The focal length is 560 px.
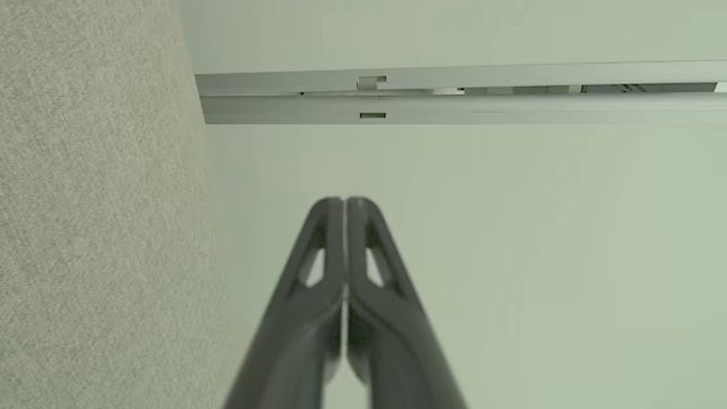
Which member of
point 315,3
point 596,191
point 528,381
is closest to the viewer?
point 315,3

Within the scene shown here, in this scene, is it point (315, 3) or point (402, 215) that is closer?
point (315, 3)

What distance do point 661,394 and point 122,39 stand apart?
109.7 centimetres

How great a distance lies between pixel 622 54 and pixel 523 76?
0.387 feet

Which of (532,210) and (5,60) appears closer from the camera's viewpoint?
(5,60)

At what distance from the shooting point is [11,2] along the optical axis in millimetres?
194

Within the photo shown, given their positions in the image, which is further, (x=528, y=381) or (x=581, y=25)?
(x=528, y=381)

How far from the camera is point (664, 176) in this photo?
0.78 metres

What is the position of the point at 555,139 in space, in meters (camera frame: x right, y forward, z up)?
(0.256, 0.755, 0.088)

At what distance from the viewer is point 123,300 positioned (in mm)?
275

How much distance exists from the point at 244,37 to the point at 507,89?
346 mm

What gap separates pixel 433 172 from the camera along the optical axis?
786 mm

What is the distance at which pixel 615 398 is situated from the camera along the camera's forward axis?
1.06m

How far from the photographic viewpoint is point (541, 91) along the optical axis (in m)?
0.74

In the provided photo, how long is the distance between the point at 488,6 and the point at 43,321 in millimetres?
586

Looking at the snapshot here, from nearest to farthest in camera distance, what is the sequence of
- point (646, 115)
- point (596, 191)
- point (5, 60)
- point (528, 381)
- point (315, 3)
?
point (5, 60), point (315, 3), point (646, 115), point (596, 191), point (528, 381)

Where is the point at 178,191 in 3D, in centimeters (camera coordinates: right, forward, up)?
(-11.8, 34.9, 0.8)

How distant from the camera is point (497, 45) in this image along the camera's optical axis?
67.9 centimetres

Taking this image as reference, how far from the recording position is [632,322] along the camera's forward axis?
94.8cm

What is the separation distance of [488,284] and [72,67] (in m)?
0.77

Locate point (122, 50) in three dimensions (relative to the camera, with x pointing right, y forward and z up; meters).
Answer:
(-0.125, 0.278, 0.080)

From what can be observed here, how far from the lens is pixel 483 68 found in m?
0.70

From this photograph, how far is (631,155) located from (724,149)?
0.11 metres
